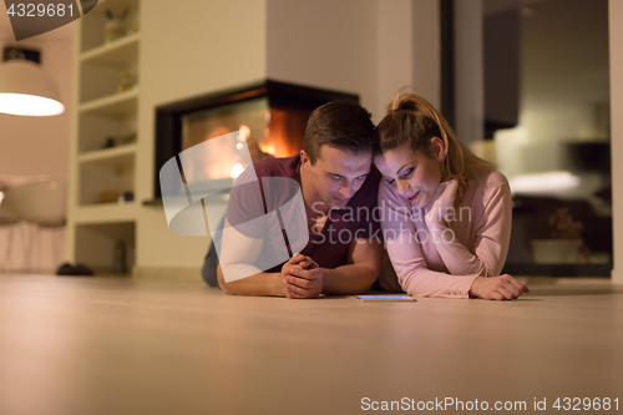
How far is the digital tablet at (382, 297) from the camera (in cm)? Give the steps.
Opposite edges: (356, 298), (414, 298)
Actual span ≈ 15.5 cm
Apparent span = 414 - 356 = 58 px
Focal length ≈ 540 px
Distance from the camera = focal length · actual span / apparent span = 540 · 15.5 / 58 = 144.3 cm
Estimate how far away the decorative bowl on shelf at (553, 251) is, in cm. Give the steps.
Opposite edges: (531, 244), (581, 244)
Actual span ≈ 26.9 cm
Apparent span = 581 - 531 = 50 px
Distance from the camera = focal length · actual span / apparent span = 540 · 26.9 / 50 = 290.5 cm
